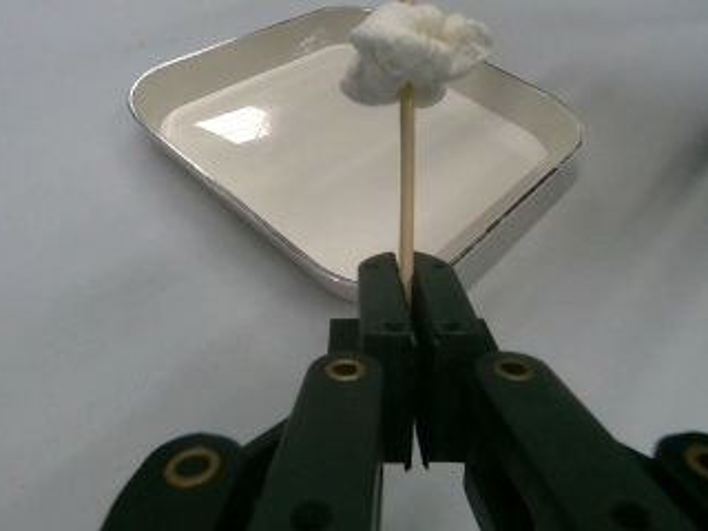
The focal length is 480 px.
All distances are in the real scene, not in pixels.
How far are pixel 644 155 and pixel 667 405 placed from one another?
5.38 inches

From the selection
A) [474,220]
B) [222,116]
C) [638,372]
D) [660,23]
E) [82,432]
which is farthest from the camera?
[660,23]

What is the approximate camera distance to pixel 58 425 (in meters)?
0.125

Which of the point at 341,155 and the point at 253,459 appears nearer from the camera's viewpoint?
the point at 253,459

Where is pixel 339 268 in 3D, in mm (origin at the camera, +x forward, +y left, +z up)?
(166, 5, -1)

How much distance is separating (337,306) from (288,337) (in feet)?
0.064

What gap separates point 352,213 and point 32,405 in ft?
0.386

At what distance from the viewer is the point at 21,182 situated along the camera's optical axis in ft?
0.582

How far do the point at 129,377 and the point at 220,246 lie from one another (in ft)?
0.176

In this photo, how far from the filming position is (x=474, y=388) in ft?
0.220

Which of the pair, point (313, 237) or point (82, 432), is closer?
point (82, 432)

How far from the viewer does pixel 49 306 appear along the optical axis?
5.77 inches

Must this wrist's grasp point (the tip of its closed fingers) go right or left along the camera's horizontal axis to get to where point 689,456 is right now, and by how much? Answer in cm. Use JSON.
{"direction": "right", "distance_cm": 3.0}

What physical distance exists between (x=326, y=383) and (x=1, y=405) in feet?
0.360

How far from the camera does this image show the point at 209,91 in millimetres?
220

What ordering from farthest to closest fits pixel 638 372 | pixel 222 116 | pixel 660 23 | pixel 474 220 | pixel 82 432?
pixel 660 23 > pixel 222 116 > pixel 474 220 > pixel 638 372 > pixel 82 432

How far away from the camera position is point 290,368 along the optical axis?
0.468 ft

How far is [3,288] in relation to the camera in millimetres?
149

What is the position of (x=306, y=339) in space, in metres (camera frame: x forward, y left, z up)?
(0.149, 0.015, -0.023)

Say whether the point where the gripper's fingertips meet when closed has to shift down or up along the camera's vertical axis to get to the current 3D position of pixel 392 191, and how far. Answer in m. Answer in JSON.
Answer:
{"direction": "up", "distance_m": 0.037}

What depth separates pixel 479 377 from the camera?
0.216ft

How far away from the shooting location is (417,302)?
8.9 cm

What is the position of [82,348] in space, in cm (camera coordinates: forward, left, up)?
(13.9, 7.9, -2.4)

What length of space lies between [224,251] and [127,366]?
0.163 ft

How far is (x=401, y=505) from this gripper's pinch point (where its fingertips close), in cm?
5.4

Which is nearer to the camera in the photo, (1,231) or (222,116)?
(1,231)

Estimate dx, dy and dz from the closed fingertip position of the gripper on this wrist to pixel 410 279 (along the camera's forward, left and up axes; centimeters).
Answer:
(-1.8, -0.2, 0.5)
